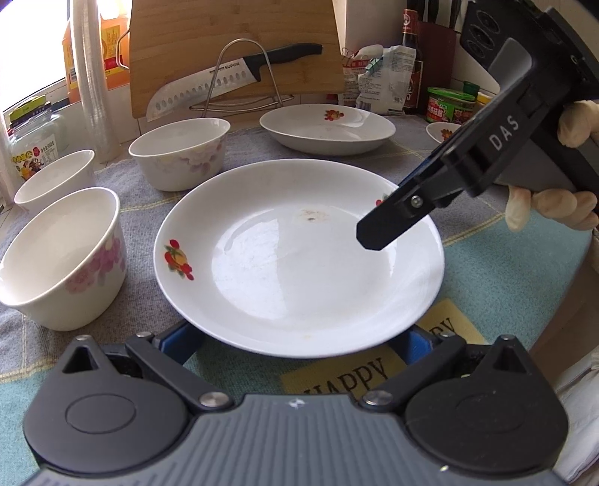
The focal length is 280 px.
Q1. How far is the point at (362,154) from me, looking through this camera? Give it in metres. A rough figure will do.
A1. Around 0.33 m.

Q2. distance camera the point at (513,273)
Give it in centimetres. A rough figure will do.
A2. Around 18 cm.

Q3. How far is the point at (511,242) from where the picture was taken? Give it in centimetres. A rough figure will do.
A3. Around 21 cm.

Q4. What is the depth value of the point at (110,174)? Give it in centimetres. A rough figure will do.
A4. Around 30 cm.

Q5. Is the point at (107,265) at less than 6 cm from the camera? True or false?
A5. False.

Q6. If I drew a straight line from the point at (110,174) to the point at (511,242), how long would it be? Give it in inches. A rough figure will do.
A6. Around 18 in.

